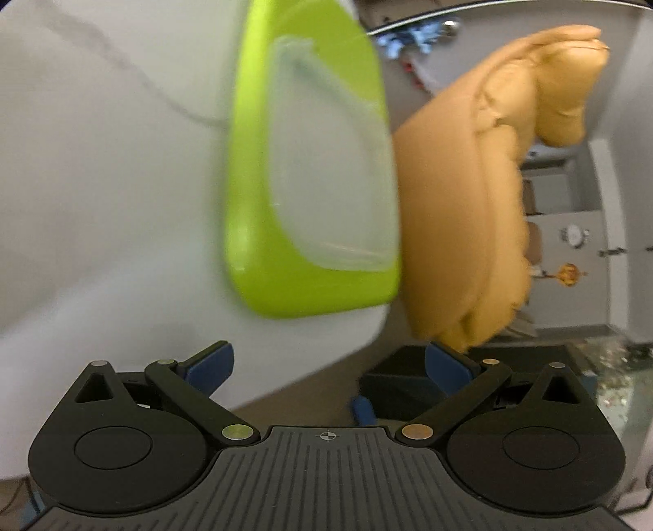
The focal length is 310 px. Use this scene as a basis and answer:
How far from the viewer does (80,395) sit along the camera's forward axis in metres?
0.061

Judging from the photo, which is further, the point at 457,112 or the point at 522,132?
the point at 522,132

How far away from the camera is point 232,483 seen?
0.046 m

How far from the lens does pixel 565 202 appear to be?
4374 millimetres

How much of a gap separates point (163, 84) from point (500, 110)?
704mm

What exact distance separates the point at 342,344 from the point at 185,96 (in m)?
0.233

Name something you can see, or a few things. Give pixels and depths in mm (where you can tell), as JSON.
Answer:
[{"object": "white table", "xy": [102, 184], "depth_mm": 107}, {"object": "mustard-yellow padded chair", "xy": [482, 196], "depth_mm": 502}, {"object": "clear lid", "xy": [310, 176]}]

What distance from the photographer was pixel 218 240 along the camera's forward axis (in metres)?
0.166

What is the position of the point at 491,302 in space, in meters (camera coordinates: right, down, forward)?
(0.304, 0.054, 0.504)

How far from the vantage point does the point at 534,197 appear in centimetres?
484.7

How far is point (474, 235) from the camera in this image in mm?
508

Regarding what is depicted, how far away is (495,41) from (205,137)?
2.547m

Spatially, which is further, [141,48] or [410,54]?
[410,54]

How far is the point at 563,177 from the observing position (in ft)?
14.460

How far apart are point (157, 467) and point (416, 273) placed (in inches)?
23.52

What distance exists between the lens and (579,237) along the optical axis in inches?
129.68

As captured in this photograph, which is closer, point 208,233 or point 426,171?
point 208,233

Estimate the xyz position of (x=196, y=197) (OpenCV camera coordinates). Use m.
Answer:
(-0.072, -0.042, 0.153)
